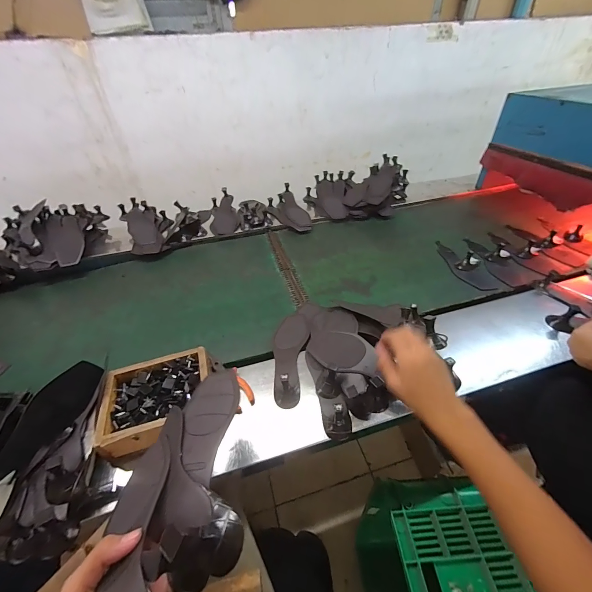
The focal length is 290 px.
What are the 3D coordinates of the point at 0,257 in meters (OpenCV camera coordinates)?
(-0.953, -0.125, 0.947)

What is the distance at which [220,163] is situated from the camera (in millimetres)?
1744

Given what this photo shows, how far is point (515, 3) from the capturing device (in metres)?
1.75

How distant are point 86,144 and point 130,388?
5.119 ft

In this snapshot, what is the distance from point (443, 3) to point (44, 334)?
250.2 centimetres

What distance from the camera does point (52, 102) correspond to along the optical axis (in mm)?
1475

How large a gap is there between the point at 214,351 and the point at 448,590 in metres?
0.62

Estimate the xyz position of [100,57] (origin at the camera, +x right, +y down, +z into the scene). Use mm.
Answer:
(-902, -1102, 1358)

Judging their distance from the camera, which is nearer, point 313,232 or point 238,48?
point 313,232

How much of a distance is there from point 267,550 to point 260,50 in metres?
2.02

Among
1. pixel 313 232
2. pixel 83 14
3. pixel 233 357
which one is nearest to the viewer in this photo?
pixel 233 357

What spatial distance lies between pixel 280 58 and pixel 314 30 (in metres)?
0.21

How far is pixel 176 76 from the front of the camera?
1.49m

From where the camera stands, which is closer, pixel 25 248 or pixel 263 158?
pixel 25 248

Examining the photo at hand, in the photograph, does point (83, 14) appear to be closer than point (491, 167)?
No

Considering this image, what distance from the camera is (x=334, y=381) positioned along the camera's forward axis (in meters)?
0.56

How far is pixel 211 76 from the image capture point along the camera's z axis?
153.1cm

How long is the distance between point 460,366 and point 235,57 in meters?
1.76

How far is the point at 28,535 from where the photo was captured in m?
0.41

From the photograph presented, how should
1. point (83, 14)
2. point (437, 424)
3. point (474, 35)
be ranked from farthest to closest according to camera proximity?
point (474, 35) > point (83, 14) > point (437, 424)

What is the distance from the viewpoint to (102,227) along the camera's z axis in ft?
3.53

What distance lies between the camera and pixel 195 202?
1792mm

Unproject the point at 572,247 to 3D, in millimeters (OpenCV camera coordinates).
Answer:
(876, -154, 929)
